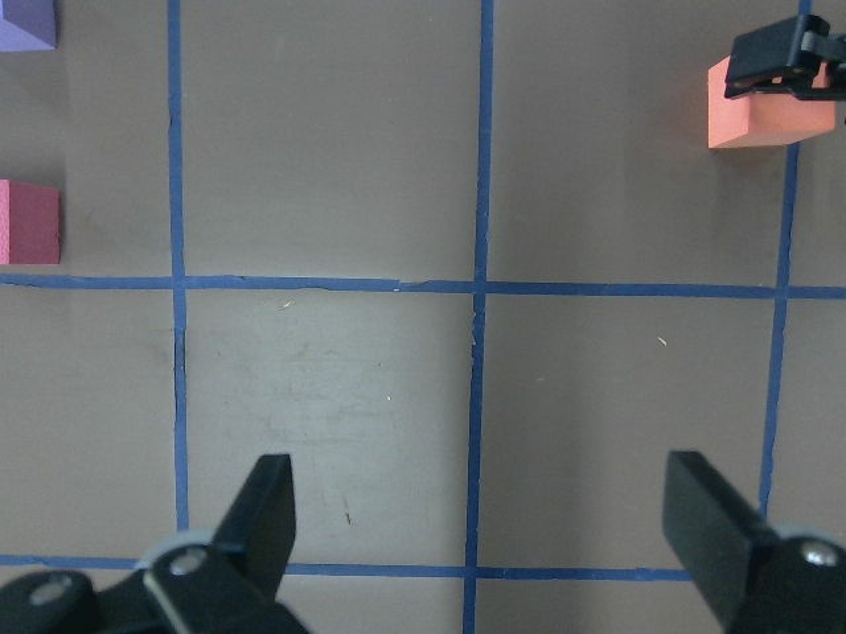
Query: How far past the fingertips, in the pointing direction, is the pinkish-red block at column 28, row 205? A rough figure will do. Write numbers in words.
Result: thirty-one centimetres
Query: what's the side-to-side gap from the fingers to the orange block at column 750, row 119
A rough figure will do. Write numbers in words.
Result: twenty centimetres to the right
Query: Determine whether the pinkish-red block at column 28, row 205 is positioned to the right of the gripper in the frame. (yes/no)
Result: no
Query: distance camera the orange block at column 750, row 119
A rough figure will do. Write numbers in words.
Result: forty-two centimetres
